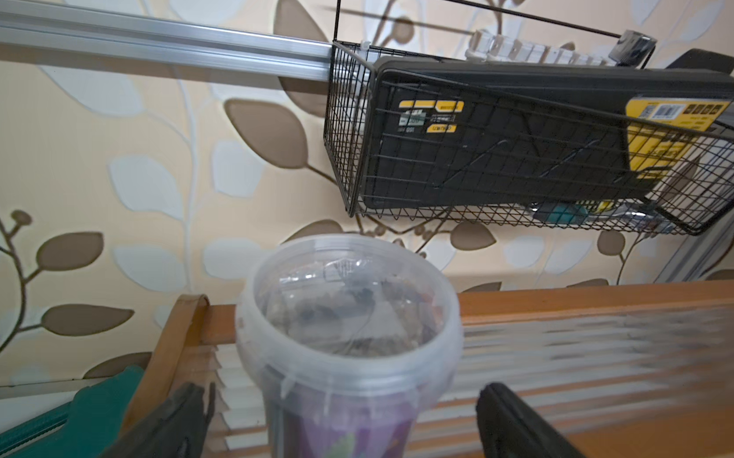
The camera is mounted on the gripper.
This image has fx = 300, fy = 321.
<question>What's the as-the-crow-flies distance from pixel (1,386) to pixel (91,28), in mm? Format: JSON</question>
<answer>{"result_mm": 486}</answer>
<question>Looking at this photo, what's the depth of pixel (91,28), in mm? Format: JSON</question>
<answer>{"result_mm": 230}</answer>
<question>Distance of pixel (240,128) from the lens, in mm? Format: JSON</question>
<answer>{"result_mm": 309}</answer>
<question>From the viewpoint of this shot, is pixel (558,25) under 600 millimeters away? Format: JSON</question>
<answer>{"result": true}</answer>
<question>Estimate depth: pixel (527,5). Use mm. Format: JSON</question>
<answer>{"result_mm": 335}</answer>
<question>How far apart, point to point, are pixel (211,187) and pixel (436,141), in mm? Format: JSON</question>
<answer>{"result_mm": 266}</answer>
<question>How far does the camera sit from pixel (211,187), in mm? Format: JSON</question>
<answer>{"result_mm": 329}</answer>
